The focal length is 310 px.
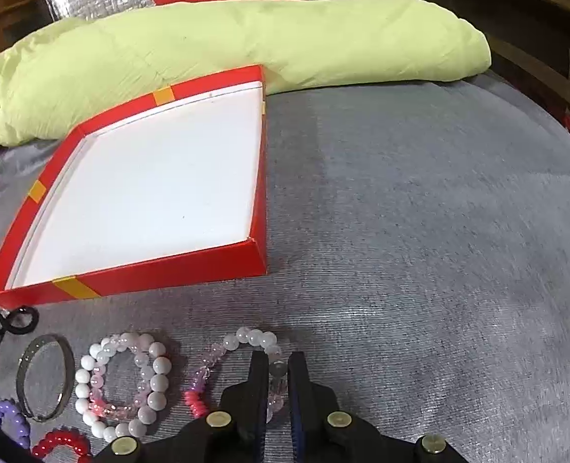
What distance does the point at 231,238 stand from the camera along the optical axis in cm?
18.7

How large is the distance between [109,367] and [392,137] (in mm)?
280

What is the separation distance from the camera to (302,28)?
0.294 meters

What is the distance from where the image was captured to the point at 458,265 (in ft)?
0.526

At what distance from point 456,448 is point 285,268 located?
13.2cm

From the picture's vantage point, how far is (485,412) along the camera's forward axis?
4.05 inches

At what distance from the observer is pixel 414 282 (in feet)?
0.515

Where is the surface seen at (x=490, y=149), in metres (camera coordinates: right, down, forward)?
(0.191, -0.085, 0.234)

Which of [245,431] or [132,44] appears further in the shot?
[132,44]

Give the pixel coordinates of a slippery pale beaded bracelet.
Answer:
(254, 340)

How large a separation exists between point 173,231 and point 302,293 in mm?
98

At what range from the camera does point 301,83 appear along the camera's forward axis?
0.328 meters

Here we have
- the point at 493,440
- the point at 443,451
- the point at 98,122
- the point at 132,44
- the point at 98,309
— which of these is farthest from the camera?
the point at 98,122

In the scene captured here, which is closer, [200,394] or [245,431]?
[245,431]

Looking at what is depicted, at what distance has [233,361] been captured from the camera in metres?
0.140

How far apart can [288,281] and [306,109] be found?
0.682 feet

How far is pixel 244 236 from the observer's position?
18.6cm

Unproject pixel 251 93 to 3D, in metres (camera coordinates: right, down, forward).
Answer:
(-0.036, -0.159, 0.325)
